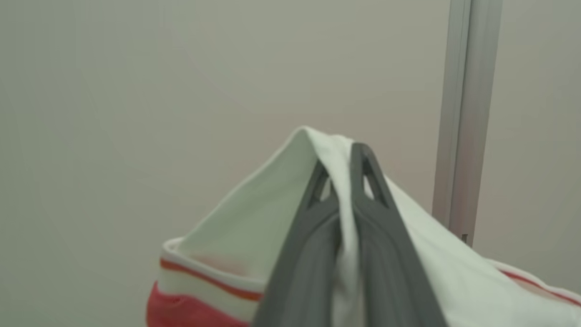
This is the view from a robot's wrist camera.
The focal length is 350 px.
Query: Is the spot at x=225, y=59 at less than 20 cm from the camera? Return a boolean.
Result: False
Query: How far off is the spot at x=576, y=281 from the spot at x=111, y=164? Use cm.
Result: 65.3 cm.
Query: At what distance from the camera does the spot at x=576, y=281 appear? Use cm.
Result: 48.1 cm.
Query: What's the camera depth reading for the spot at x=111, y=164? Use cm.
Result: 40.5 cm.
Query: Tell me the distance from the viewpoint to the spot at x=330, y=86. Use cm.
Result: 38.8 cm.
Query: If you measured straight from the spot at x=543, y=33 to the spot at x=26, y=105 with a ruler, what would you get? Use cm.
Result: 58.2 cm.
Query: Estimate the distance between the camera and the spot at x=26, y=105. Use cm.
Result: 38.6 cm.
